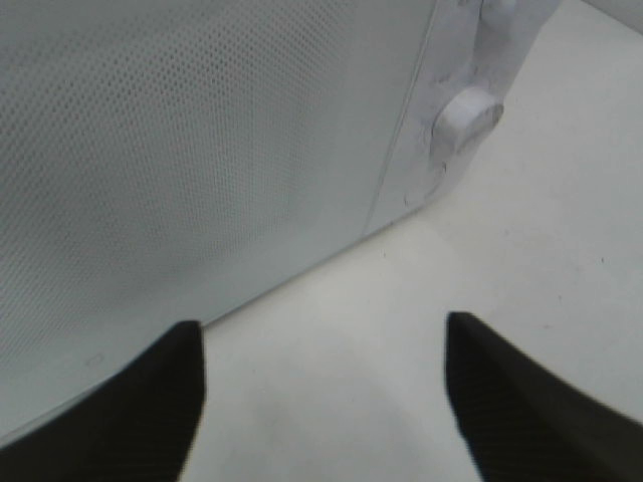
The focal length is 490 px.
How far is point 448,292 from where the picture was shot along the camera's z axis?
0.331m

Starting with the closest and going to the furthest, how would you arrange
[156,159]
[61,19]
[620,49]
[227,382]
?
[61,19] < [156,159] < [227,382] < [620,49]

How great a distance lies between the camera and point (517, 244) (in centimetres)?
36.2

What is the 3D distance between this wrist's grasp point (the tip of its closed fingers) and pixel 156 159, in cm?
8.4

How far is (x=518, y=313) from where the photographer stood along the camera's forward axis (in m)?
0.328

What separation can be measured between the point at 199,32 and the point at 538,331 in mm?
281

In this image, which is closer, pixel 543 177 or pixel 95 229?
pixel 95 229

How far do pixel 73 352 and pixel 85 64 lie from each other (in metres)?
0.141

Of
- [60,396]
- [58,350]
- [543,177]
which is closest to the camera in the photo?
[58,350]

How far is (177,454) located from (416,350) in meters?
0.223

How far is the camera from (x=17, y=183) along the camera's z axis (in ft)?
0.450

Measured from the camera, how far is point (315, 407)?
27.8 centimetres

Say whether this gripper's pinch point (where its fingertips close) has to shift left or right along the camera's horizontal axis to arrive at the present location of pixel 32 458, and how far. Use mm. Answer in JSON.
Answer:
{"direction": "left", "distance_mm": 39}

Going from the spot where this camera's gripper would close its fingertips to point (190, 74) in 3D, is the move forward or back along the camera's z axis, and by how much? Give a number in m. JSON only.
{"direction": "forward", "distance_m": 0.028}

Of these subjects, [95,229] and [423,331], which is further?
[423,331]

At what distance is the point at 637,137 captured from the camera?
44.6 cm

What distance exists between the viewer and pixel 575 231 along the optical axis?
37.5 centimetres

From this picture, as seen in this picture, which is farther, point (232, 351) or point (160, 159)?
point (232, 351)

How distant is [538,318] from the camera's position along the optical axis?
0.327 m

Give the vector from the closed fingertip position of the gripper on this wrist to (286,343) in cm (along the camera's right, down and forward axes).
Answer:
(-2.0, 4.3, 17.6)

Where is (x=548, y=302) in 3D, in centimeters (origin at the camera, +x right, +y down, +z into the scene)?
(15.3, 5.6, 33.5)

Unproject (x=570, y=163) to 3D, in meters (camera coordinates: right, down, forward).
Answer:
(0.209, -0.047, 0.417)

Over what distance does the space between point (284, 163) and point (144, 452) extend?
0.139 m

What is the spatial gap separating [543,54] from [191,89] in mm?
458

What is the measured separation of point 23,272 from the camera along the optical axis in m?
0.163

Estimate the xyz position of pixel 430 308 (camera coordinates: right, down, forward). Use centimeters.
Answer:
(7.2, 5.8, 32.2)

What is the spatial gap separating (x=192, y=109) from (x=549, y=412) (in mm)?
127
